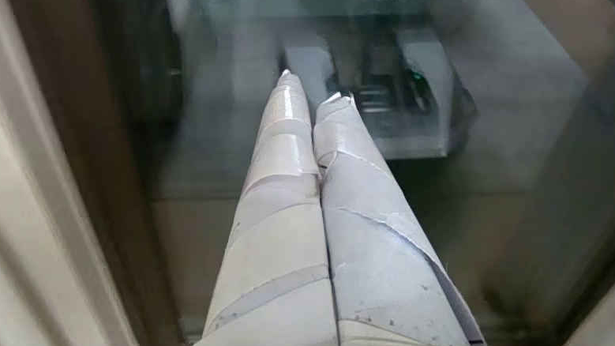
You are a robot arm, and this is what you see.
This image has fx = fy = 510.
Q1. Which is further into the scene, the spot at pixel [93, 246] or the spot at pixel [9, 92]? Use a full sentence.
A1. Of the spot at pixel [93, 246] and the spot at pixel [9, 92], the one sitting further away is the spot at pixel [93, 246].

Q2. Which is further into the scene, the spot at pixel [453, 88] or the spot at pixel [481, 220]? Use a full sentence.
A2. Of the spot at pixel [453, 88] and the spot at pixel [481, 220], the one sitting further away is the spot at pixel [481, 220].

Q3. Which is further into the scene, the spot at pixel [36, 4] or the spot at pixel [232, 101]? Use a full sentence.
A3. Of the spot at pixel [36, 4] and the spot at pixel [232, 101], the one sitting further away is the spot at pixel [232, 101].

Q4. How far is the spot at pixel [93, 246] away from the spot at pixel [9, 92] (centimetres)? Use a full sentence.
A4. The estimated distance from the spot at pixel [9, 92] to the spot at pixel [93, 246] is 31.0 centimetres.

